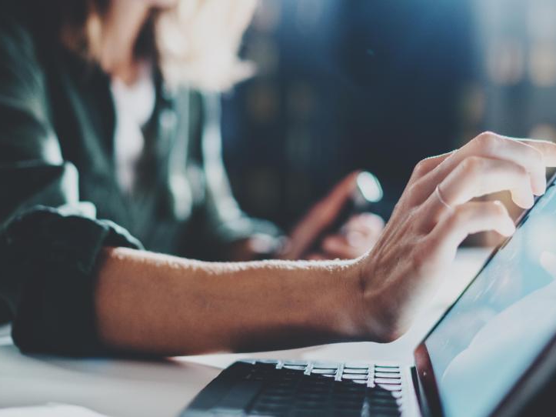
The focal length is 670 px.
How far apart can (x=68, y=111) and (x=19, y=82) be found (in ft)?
0.54

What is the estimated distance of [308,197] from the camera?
325 cm

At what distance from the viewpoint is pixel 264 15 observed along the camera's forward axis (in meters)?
3.23

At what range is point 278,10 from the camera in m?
3.21

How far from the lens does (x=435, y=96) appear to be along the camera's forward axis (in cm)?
324

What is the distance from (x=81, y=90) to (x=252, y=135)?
2251mm

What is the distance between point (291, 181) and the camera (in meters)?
3.26

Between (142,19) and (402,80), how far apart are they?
210 cm

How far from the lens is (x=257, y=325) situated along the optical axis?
25.3 inches

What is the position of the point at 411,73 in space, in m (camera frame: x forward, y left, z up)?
(3.21, -0.64, 0.65)

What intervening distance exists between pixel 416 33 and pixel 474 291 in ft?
9.07

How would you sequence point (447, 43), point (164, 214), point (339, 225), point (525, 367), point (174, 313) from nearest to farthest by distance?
point (525, 367) < point (174, 313) < point (339, 225) < point (164, 214) < point (447, 43)

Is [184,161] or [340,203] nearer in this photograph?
[340,203]

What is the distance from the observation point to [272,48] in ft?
10.7

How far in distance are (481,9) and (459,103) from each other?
47cm

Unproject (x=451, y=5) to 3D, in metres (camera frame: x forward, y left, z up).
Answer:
(3.19, -0.84, 0.98)

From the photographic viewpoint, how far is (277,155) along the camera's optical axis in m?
3.26

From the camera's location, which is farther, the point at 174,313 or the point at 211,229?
the point at 211,229

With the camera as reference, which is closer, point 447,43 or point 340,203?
point 340,203

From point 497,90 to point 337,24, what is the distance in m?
0.85

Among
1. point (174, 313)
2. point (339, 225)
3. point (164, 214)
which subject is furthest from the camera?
point (164, 214)

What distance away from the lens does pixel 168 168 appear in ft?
4.37

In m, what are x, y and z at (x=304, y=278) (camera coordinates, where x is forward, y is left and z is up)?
(0.65, -0.03, -0.07)
